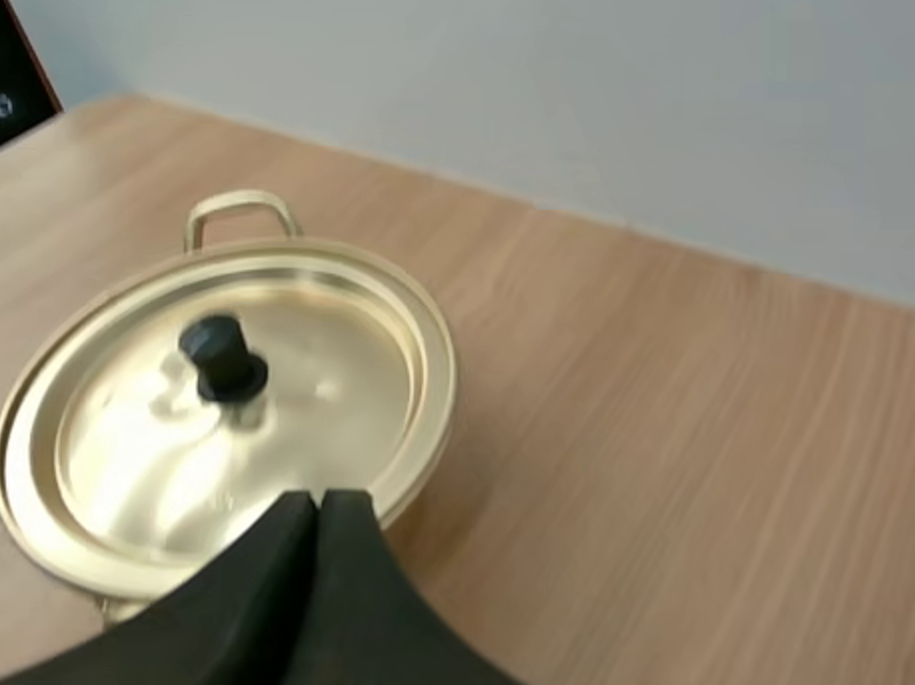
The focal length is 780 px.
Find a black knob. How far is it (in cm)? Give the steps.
Pixel: (234, 374)
Opposite edges: (202, 318), (243, 400)
Span in the image = sqrt((243 - 202)^2 + (400 - 318)^2) = 92 px
Physical span: about 3.3 cm
Distance from the camera = focal length * physical span / span in the image = 780 * 3.3 / 92 = 28.0 cm
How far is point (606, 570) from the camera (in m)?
0.29
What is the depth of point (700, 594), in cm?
28.3
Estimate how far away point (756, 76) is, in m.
0.35
